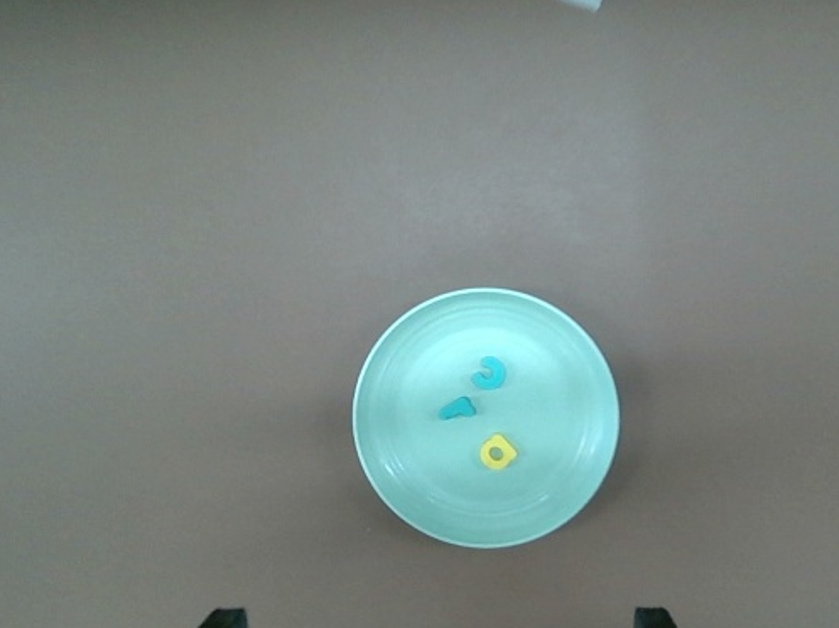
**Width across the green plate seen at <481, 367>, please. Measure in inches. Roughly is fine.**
8

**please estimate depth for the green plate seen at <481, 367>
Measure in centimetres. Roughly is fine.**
50

